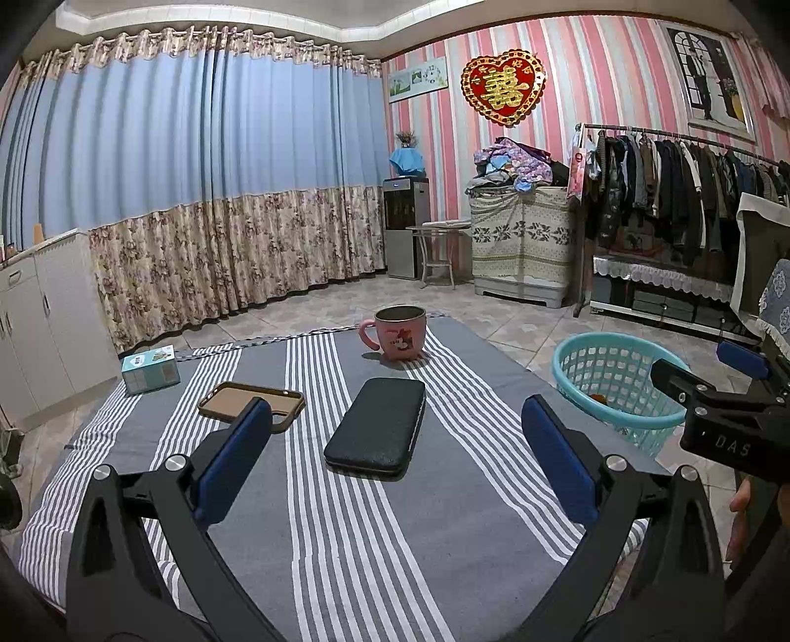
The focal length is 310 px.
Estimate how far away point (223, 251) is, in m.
2.088
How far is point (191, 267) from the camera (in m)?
1.911
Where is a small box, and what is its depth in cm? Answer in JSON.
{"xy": [150, 369], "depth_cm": 37.3}
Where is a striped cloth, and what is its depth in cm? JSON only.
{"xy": [345, 543], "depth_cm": 18.0}
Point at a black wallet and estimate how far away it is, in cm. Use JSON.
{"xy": [377, 427], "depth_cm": 29.7}
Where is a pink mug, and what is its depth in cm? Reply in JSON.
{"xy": [397, 333], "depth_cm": 44.0}
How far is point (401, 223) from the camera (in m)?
2.951
